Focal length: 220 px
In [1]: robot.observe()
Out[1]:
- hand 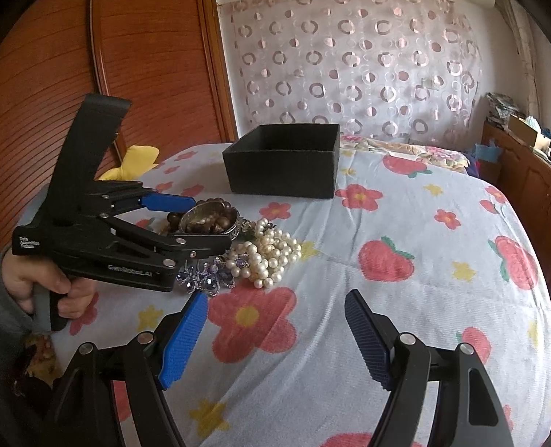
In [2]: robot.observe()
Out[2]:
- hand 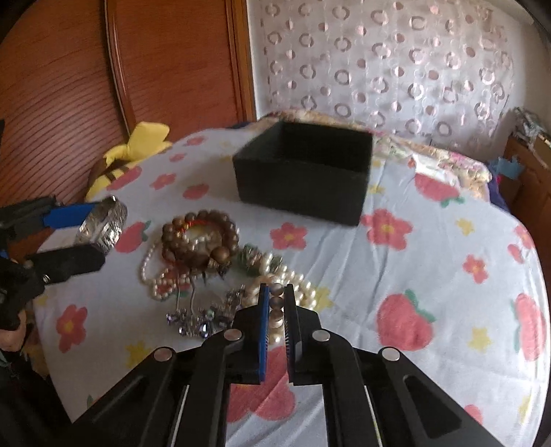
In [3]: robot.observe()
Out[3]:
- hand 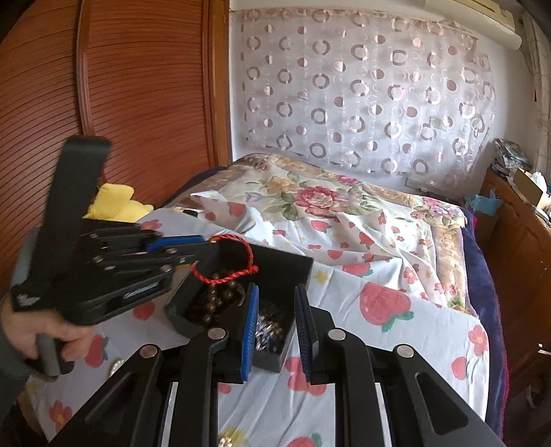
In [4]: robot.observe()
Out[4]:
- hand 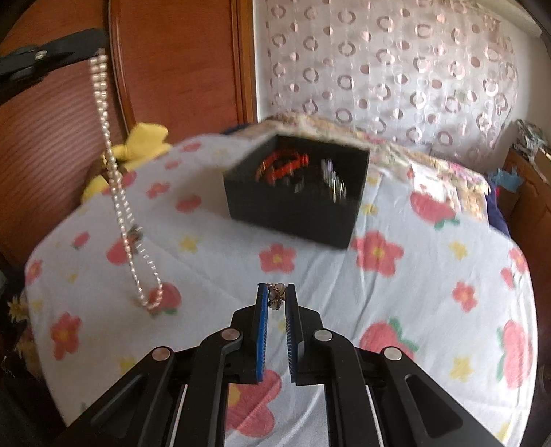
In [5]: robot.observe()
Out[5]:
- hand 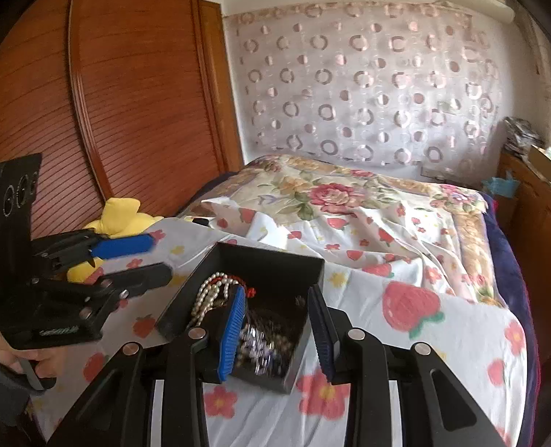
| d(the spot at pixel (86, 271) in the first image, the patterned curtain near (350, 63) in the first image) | 2.10 metres |
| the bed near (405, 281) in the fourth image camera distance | 0.17 metres |
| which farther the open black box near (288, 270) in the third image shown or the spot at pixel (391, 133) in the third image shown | the spot at pixel (391, 133) in the third image shown |
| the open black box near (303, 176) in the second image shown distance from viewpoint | 0.19 metres |
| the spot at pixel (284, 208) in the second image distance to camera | 0.22 metres |
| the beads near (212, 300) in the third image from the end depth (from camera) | 0.24 metres |
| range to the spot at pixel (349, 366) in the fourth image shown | 0.06 metres |
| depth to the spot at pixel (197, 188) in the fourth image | 0.30 metres |
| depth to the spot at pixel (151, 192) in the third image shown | 0.94 metres |
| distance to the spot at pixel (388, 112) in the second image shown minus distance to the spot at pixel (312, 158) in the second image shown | 1.30 metres |
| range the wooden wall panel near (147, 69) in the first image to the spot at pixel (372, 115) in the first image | 1.76 metres |
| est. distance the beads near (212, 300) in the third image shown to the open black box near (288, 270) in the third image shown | 0.10 metres |
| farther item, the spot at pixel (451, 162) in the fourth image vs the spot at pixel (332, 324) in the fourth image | the spot at pixel (451, 162) in the fourth image |
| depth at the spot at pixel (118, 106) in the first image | 0.09 metres |
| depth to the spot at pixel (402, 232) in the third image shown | 0.84 metres |
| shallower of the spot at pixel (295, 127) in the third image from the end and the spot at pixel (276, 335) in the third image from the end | the spot at pixel (276, 335) in the third image from the end |
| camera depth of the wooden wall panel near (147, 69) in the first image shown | 0.71 metres |
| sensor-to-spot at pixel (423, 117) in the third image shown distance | 1.36 metres |
